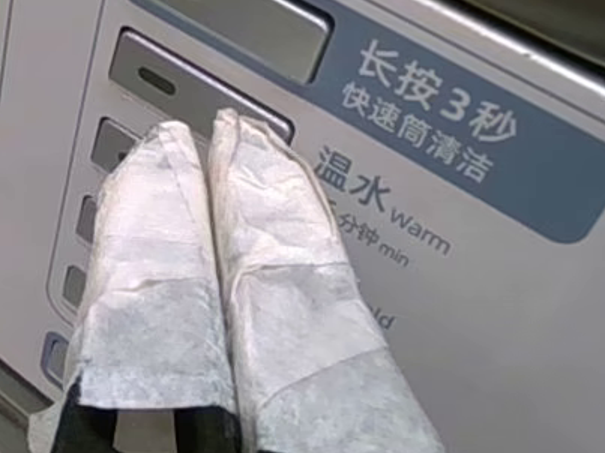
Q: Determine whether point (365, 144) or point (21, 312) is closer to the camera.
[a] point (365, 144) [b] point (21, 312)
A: a
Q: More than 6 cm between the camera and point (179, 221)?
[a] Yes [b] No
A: a
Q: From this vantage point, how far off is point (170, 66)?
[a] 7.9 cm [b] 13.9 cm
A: b
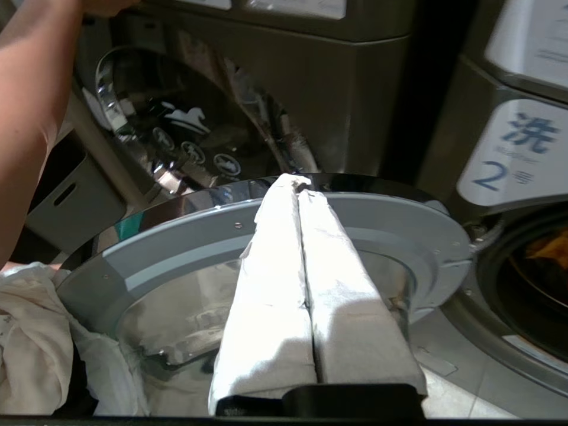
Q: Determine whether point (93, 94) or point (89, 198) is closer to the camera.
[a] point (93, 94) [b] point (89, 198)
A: a
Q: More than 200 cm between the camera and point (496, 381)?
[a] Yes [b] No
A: b
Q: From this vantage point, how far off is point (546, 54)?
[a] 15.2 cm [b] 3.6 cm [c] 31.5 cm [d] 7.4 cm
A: c
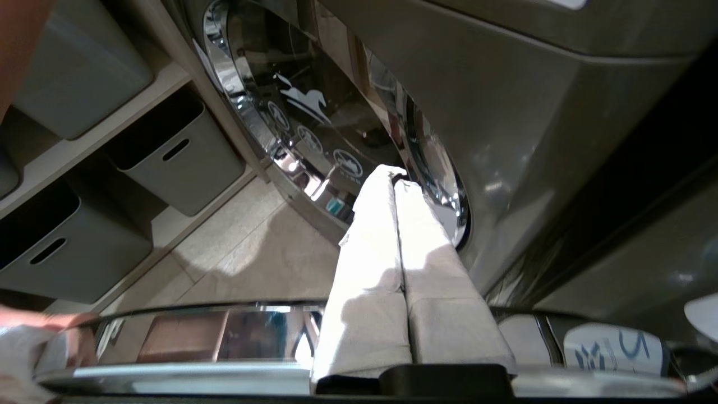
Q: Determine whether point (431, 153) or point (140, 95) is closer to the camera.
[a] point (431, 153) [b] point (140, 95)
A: a
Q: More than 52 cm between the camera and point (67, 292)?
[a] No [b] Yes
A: b
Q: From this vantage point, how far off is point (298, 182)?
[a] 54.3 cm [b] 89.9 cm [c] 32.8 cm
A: b
